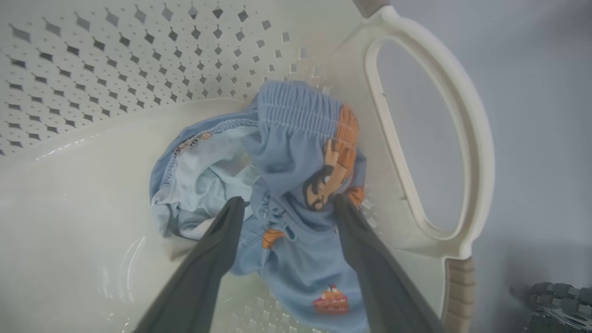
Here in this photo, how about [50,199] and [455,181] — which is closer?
[50,199]

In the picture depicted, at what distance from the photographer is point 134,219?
20.5 cm

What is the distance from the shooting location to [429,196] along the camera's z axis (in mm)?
311

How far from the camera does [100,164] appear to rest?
19.6 cm

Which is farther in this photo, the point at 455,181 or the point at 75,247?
the point at 455,181

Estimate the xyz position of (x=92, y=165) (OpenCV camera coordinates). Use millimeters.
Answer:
(-179, 3, 193)

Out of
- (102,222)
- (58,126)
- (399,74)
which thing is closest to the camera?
(58,126)

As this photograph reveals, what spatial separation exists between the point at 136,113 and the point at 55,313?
182mm

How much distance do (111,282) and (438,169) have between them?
40.0cm

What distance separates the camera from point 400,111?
1.016 feet

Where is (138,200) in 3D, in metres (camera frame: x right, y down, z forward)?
(-0.147, 0.035, 0.207)

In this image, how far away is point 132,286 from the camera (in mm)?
197

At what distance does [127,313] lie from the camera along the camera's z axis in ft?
0.63

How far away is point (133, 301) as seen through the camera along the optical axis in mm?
195

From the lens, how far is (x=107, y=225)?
0.648ft

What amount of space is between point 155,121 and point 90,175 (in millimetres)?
74

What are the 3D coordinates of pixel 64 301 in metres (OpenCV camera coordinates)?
(-0.196, 0.118, 0.179)

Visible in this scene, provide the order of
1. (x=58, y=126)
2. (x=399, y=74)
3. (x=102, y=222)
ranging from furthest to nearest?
(x=399, y=74) > (x=102, y=222) > (x=58, y=126)

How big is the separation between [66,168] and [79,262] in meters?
0.08

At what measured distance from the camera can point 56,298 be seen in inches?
6.99

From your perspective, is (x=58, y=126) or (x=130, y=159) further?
(x=130, y=159)

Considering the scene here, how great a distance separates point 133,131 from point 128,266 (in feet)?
0.40

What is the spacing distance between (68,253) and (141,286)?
67mm
